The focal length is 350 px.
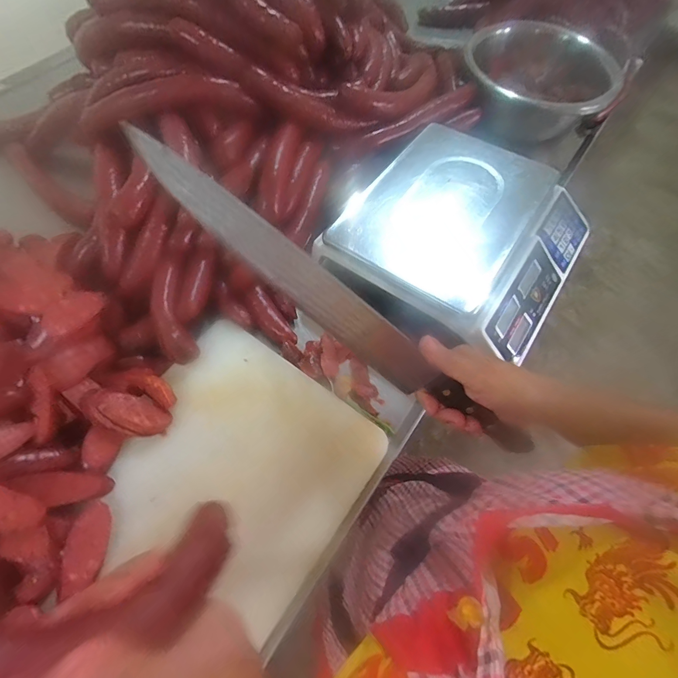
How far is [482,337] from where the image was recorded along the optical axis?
17.08 inches

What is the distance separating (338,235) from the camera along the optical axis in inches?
18.66

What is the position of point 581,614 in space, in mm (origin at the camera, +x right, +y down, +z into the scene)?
(114, 130, 165)

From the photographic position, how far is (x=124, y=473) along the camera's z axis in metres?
0.42

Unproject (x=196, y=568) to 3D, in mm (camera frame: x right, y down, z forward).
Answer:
(-91, 148, 225)

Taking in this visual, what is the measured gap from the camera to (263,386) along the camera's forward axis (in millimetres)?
466

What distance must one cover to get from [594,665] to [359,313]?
226mm

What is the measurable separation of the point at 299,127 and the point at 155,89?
0.20m

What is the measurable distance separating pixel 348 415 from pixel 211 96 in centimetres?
46.3

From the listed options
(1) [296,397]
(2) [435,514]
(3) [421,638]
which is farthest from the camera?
(1) [296,397]

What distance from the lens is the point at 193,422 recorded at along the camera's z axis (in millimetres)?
442

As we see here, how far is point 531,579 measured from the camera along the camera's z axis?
0.19 m

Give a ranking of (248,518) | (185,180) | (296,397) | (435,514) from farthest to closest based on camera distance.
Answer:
(296,397) > (248,518) > (435,514) > (185,180)

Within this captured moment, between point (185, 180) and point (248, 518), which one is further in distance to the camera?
point (248, 518)

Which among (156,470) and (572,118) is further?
(572,118)

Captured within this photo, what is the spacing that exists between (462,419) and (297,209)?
0.37 meters

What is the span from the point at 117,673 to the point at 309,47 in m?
0.72

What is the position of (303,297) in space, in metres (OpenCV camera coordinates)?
(-0.028, -0.033, 0.275)

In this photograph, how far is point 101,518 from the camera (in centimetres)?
39.0

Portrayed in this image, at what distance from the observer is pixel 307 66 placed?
571 mm

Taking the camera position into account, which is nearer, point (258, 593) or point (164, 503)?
point (258, 593)

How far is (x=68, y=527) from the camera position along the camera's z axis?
1.232ft

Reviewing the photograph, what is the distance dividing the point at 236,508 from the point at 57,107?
0.74m
